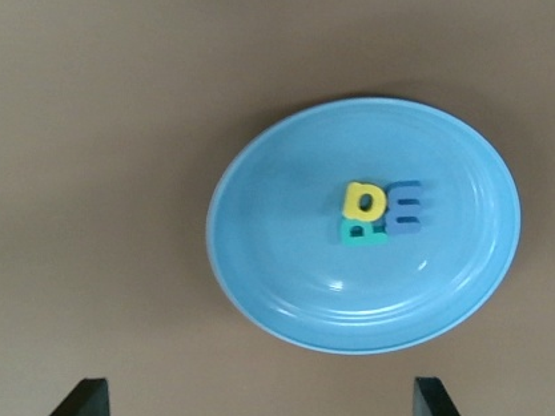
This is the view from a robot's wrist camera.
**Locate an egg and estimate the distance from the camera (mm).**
I can't answer that: there isn't an egg in the photo.

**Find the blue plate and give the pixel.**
292,267

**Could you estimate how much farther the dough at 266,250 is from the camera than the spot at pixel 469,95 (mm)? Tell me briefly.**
This photo doesn't show any dough.

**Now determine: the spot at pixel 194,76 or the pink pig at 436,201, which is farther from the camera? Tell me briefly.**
I can't tell, because I don't see any pink pig.

